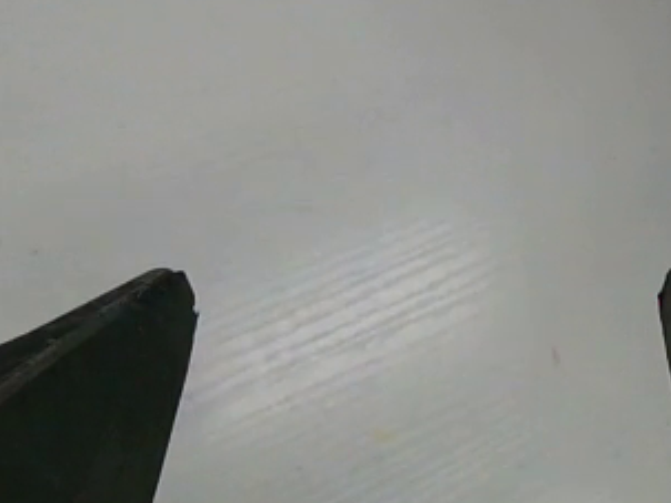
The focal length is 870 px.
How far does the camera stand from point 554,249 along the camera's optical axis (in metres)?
0.34

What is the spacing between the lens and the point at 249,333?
292 mm

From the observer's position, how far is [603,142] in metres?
0.36

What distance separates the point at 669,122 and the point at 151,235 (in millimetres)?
235

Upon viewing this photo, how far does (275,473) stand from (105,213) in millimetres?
100

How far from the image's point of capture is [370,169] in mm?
327

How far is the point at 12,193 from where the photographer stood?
28.8cm

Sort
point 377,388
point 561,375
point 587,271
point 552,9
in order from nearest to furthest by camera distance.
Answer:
point 377,388, point 561,375, point 587,271, point 552,9

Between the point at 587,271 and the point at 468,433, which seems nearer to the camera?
the point at 468,433

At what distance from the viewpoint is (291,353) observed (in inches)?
11.54

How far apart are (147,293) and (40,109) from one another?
0.602ft

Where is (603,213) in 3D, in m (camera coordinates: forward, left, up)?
(0.349, -0.111, 0.015)

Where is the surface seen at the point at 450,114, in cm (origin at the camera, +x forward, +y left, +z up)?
(34.7, -4.7, 5.6)

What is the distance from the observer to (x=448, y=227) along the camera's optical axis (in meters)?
0.33

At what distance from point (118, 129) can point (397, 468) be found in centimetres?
14.8

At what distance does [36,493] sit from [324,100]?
0.24 metres

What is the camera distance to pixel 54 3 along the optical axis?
31.7 cm

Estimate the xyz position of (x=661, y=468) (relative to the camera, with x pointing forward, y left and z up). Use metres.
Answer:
(0.313, -0.121, -0.081)

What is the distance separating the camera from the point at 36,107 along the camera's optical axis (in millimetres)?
301

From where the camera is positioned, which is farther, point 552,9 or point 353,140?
point 552,9

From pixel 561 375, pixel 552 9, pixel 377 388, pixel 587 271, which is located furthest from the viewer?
pixel 552 9

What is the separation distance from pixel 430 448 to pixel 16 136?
170mm

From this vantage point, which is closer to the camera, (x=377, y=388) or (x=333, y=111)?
(x=377, y=388)
